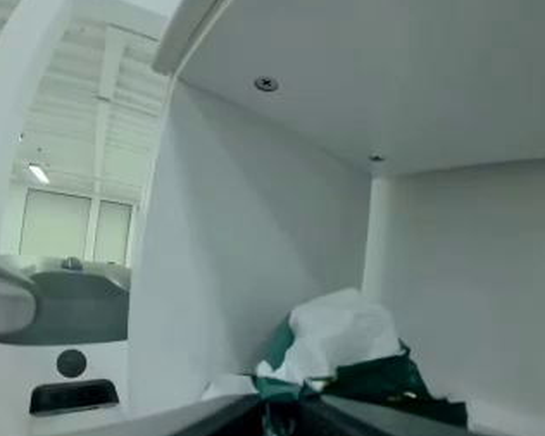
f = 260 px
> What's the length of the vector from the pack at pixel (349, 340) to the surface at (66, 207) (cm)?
Approximately 535.0 centimetres
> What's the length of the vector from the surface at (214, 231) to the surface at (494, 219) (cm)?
Approximately 23.5 centimetres
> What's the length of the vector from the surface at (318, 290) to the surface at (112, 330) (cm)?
Approximately 42.8 centimetres
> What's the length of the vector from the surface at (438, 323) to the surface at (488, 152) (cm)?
Approximately 16.0 centimetres
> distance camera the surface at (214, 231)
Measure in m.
Approximately 0.171 metres
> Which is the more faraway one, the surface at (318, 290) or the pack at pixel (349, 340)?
The surface at (318, 290)
